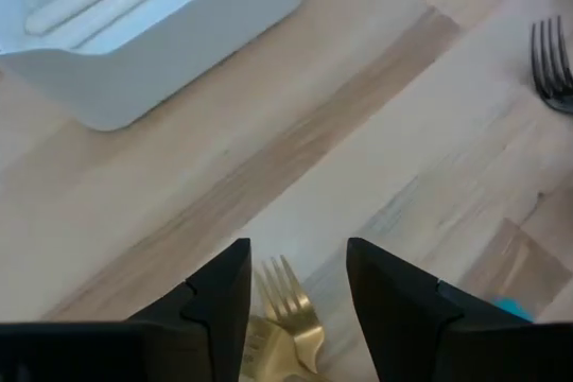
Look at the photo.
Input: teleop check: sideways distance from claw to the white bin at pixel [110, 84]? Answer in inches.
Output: Approximately 3.7 inches left.
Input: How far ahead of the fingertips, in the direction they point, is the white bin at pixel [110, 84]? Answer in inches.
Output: 3.6 inches forward.
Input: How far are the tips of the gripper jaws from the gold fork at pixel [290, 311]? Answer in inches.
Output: That's about 2.9 inches.
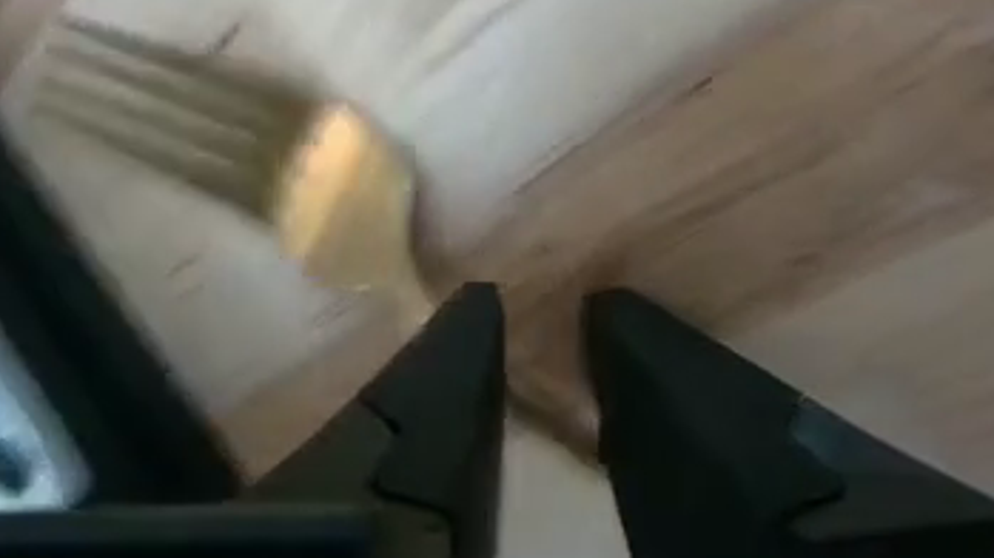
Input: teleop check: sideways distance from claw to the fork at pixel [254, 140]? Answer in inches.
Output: Approximately 1.4 inches left.
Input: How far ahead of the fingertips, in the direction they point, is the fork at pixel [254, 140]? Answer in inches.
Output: 0.4 inches forward.
